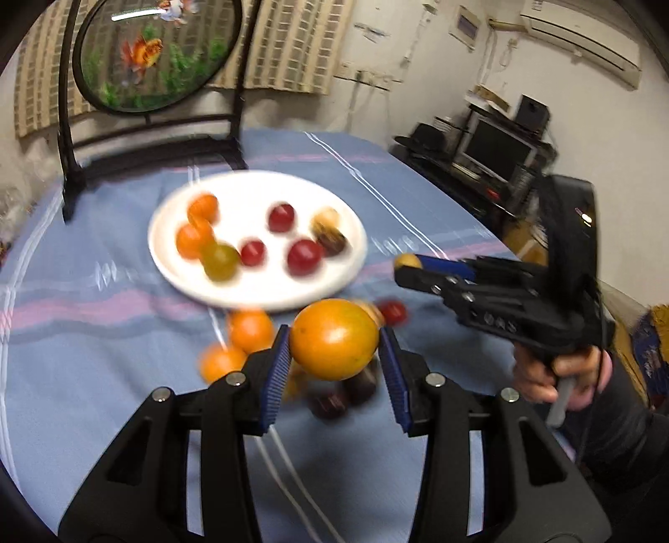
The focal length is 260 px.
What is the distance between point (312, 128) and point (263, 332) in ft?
3.832

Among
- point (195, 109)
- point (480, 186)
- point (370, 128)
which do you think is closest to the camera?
point (195, 109)

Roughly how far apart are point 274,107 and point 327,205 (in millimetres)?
893

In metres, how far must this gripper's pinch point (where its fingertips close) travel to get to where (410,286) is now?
0.092

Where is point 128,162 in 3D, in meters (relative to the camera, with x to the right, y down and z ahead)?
(-0.368, -0.182, 0.322)

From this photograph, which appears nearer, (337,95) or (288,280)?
(288,280)

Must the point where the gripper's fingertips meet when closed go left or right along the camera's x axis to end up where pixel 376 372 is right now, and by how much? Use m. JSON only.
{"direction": "right", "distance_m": 0.033}

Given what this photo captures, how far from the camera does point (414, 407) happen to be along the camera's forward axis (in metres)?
0.065

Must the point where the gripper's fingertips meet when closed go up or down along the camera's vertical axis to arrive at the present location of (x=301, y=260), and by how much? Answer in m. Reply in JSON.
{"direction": "up", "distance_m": 0.039}

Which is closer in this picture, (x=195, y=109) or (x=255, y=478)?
(x=255, y=478)

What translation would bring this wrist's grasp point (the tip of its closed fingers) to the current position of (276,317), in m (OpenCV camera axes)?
(-0.054, 0.015, 0.103)

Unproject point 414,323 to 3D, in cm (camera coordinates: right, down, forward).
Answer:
(8.7, 6.4, 26.7)

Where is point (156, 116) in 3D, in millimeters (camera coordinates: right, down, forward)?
(-713, -592, 714)

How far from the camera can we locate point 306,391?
189 millimetres

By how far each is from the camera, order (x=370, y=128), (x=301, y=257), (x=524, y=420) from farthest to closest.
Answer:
(x=370, y=128)
(x=301, y=257)
(x=524, y=420)

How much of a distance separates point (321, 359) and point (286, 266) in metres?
0.172

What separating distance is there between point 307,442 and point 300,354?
4.57 inches

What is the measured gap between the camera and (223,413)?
57 mm

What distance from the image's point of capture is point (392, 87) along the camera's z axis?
112.2 cm

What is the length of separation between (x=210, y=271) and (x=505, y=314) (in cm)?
23.9

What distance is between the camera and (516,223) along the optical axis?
3.621ft

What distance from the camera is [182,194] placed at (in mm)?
294

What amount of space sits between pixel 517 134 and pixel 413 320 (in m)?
1.444

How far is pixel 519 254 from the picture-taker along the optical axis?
1072 mm

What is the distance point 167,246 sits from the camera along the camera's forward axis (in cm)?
24.3

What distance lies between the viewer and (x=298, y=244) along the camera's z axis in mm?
252

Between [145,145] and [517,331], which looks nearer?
[517,331]
